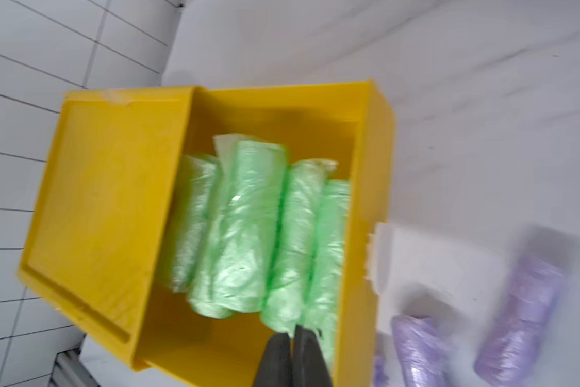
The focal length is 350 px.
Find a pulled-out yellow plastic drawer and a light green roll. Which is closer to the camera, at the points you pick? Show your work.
Pulled-out yellow plastic drawer: at (126, 133), depth ≈ 30.1 cm
Light green roll: at (308, 172), depth ≈ 23.6 cm
Compare the depths: 23.6 < 30.1
Closer: light green roll
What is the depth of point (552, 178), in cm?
31.1
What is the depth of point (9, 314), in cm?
57.8
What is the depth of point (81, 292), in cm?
28.5
